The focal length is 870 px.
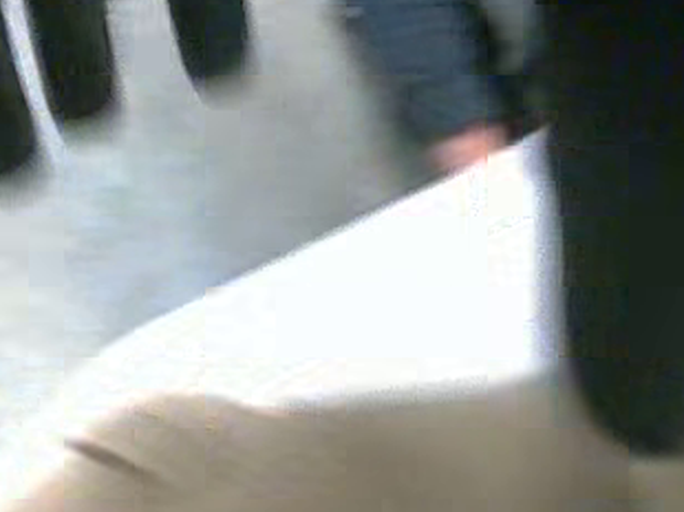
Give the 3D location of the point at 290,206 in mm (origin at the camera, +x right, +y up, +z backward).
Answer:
(-81, 73, -1319)

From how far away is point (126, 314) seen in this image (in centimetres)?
95.3

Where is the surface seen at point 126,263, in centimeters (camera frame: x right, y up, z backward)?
(-24.9, -0.9, -98.4)

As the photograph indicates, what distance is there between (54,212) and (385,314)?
551mm

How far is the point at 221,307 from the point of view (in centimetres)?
74.8

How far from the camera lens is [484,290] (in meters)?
0.45

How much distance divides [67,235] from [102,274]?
0.06 m

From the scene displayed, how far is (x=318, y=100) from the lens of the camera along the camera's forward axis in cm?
151.0

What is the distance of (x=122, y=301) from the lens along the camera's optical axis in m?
0.96

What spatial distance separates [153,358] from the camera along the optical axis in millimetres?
738

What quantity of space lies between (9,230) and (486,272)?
0.57 m

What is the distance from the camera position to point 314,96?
1.51 metres

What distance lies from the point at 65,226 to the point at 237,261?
0.928ft

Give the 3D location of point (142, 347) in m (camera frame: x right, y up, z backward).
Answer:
(-0.190, -0.087, -0.804)

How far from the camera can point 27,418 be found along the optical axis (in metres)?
0.79

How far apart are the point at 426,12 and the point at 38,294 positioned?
1.894ft

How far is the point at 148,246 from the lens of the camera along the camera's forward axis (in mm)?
1027
